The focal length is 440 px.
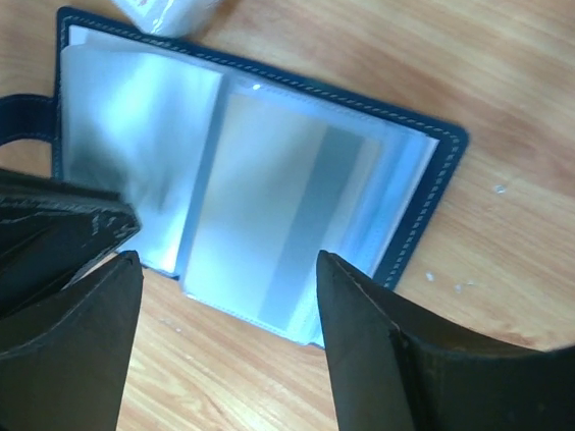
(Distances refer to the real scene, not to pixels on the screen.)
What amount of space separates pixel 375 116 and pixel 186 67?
2.76 inches

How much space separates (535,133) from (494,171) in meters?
0.016

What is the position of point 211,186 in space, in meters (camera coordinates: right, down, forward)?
(-0.030, -0.011, 0.168)

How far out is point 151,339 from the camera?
0.717ft

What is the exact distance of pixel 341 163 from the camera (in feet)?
0.510

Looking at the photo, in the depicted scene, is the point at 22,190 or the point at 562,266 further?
the point at 562,266

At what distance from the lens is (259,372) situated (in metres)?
0.210

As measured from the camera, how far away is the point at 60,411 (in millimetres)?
75

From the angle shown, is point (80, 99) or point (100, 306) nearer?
point (100, 306)

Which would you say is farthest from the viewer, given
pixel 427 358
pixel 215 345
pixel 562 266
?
pixel 215 345

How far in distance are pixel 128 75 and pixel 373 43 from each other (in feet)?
0.292

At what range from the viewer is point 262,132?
15.5cm

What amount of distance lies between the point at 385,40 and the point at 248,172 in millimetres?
65

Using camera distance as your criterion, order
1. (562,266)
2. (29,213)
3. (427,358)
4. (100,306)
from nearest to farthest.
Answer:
(427,358)
(100,306)
(29,213)
(562,266)

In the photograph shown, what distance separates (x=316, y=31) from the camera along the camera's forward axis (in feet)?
0.502

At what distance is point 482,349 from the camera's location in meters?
0.070

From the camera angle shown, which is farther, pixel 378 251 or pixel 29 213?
pixel 378 251

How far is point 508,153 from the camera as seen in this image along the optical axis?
155mm

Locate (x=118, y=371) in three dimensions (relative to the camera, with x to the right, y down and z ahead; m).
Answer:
(-0.046, 0.043, 0.114)

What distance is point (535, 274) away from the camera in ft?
0.547

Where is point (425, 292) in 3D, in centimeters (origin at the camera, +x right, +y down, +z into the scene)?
(5.2, 3.0, 17.8)

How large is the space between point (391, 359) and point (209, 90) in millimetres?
114

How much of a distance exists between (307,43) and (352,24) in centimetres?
1.6
